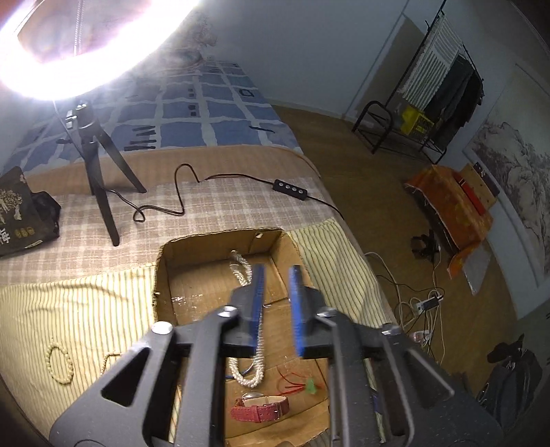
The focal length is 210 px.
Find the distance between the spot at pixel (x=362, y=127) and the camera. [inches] The depth is 73.0 inches.
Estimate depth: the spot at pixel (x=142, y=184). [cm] I'd estimate 32.1 centimetres.
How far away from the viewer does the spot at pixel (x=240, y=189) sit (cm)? Its depth is about 38.2 centimetres.
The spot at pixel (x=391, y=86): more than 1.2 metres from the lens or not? yep
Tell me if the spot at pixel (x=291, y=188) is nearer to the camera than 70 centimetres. yep
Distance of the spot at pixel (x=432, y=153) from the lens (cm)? 224.1 centimetres.
